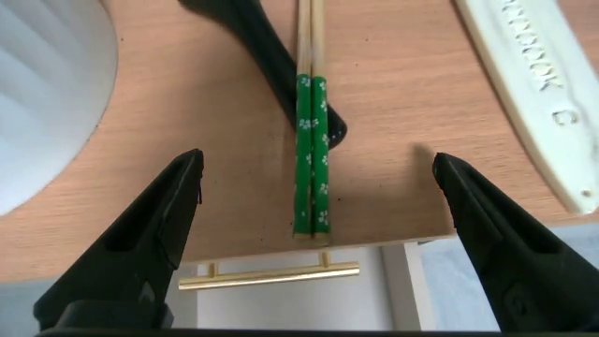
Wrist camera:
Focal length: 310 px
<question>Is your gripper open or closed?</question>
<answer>Your gripper is open.</answer>
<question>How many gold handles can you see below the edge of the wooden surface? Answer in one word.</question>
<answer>One</answer>
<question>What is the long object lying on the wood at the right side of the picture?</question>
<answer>It is a long white object with a rounded end and raised lettering on it.</answer>
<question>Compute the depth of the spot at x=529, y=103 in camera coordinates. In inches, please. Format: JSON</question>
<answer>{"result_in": 5.8}</answer>
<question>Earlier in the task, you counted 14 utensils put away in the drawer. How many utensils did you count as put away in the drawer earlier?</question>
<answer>You counted 14 utensils put away in the drawer.</answer>
